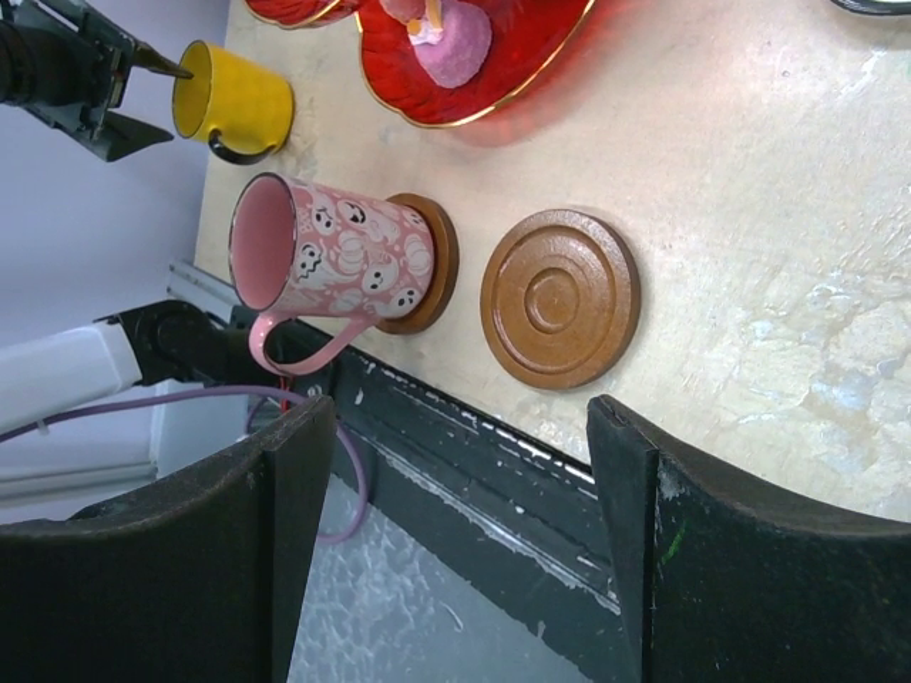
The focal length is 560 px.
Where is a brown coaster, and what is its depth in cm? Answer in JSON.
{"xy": [561, 299], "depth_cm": 34.1}
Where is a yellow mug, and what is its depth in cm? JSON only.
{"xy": [235, 106], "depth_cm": 50.8}
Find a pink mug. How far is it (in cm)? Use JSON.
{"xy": [318, 249], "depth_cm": 33.0}
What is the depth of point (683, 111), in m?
0.298
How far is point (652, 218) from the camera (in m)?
0.310
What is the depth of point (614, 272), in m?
0.312
